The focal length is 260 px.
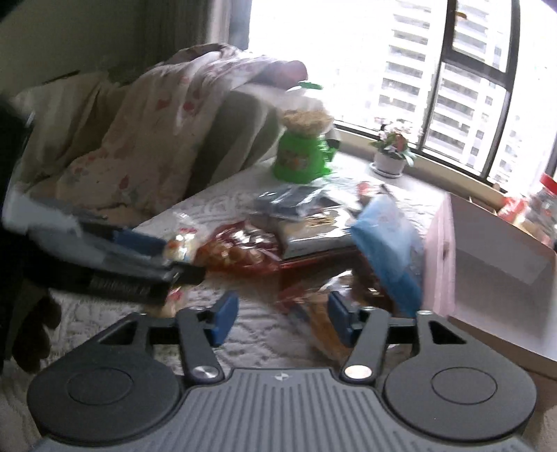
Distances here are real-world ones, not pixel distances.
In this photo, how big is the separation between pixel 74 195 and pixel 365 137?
2.233 metres

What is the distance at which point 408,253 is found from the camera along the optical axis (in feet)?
0.707

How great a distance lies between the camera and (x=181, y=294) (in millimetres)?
200

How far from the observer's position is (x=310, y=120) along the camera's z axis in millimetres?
335

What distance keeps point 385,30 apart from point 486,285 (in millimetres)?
2526

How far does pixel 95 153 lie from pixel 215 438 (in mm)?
622

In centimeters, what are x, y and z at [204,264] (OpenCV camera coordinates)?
(-6.9, 2.7, 22.6)

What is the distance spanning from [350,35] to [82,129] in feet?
7.998

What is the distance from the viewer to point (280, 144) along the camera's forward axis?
0.376m

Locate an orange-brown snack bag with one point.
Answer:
(324, 313)

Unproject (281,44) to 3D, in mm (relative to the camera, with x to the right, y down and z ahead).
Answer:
(-6, -2036, 2226)

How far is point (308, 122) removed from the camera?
335 millimetres

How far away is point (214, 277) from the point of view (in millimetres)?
222

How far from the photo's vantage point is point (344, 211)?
273 millimetres

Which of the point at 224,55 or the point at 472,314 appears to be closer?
the point at 472,314

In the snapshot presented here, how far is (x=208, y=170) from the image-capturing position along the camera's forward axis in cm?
42.5

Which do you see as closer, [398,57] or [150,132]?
[150,132]

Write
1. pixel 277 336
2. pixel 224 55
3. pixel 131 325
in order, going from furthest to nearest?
pixel 224 55
pixel 277 336
pixel 131 325
